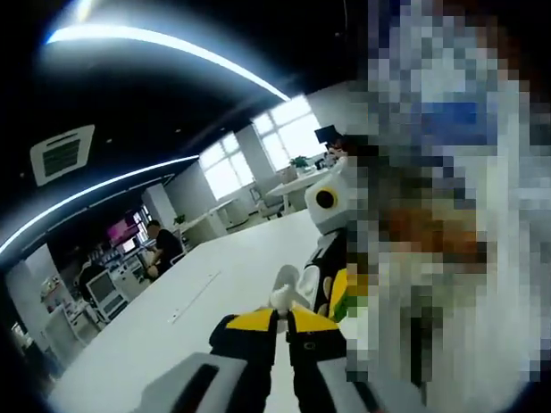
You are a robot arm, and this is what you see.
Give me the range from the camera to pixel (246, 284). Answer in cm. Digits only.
49.3
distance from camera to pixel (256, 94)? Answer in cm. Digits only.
354.6
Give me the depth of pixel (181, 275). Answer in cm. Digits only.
81.8
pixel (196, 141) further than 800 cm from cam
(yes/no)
No
